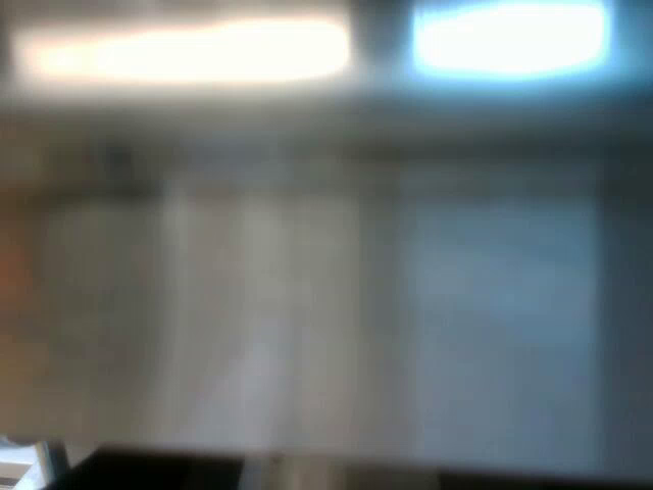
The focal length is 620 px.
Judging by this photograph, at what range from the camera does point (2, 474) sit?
319 mm
